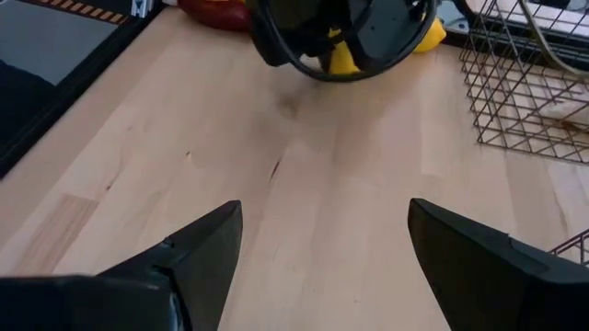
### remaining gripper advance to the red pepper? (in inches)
13.7 inches

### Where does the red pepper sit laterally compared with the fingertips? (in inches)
left 4.1 inches

